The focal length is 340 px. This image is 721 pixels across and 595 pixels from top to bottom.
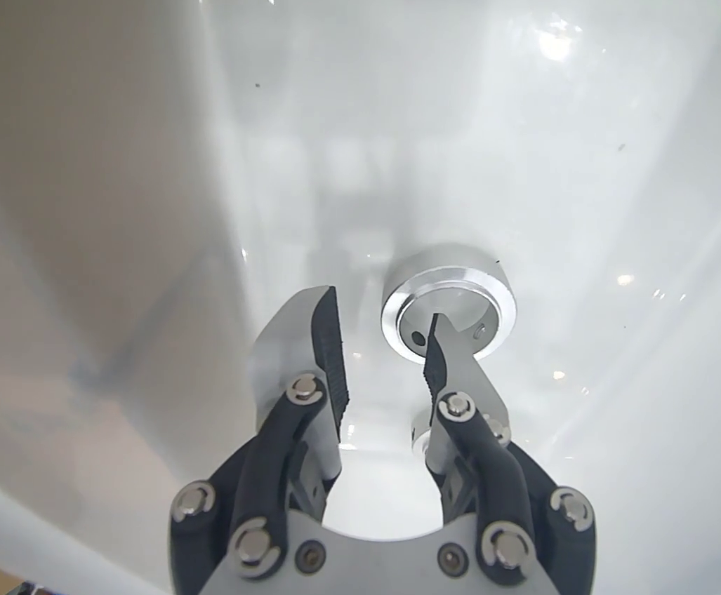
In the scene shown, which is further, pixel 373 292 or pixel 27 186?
pixel 373 292

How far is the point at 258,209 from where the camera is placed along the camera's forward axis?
0.115 m

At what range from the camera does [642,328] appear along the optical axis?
0.135 meters

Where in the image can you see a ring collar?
(448, 264)

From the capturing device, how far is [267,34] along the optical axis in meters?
0.087

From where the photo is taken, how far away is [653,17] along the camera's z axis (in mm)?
77

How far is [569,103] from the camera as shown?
0.090 meters

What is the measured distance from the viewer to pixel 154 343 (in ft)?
0.302

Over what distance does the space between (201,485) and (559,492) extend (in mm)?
79

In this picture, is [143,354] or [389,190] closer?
[143,354]

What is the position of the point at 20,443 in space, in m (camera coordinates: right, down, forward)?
(-0.057, 0.024, 0.054)

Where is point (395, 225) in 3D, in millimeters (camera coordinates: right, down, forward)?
(12, -24, 116)

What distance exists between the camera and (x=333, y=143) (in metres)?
0.102

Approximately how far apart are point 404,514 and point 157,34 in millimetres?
326

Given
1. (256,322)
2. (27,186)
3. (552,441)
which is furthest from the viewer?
(552,441)

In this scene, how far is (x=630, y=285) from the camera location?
0.123 metres

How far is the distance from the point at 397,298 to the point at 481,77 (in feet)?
0.231

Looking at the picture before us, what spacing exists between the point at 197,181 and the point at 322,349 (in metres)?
0.062
